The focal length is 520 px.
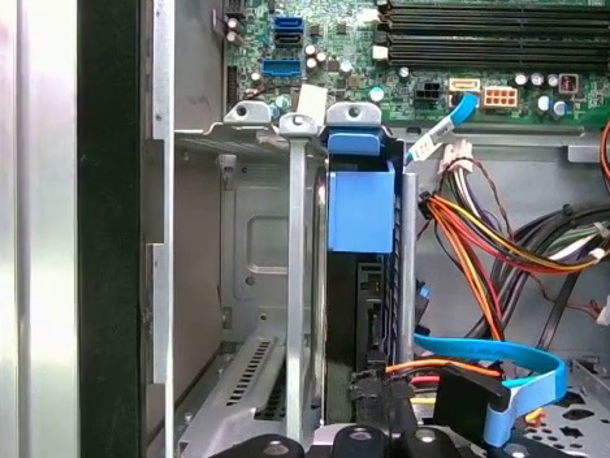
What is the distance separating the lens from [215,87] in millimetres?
297

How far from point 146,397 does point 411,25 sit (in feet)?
0.774

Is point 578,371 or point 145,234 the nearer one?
point 145,234

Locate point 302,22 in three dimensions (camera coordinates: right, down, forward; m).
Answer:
(-0.001, -0.119, 0.293)

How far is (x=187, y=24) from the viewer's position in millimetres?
248

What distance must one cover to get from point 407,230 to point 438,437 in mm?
78

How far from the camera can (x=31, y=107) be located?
339 mm

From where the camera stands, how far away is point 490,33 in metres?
0.286

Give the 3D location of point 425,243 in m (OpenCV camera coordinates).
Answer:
(0.076, 0.009, 0.318)

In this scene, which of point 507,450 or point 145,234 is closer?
point 507,450

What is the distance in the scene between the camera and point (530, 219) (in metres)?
0.309

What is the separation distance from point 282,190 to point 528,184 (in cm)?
15.2

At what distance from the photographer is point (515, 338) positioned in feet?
1.044

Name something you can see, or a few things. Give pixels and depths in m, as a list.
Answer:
- disk (360, 214): 0.167 m

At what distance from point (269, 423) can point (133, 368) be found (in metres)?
0.073

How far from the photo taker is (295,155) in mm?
171

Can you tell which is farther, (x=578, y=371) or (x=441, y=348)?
(x=578, y=371)

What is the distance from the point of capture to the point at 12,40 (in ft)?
1.101
